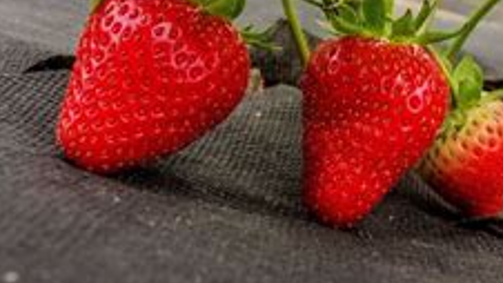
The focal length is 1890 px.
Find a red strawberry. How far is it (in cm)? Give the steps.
Position in the image: (150, 76)
Opposite edges: (72, 159), (210, 14)
Span in the image = √((210 − 72)² + (159 − 14)²) = 200 px
Physical span ≈ 4.2 cm
Depth = focal length × physical span ÷ span in the image = 1890 × 4.2 ÷ 200 = 39.7 cm
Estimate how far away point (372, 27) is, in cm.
41.2
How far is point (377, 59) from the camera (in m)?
0.407
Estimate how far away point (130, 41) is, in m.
0.395
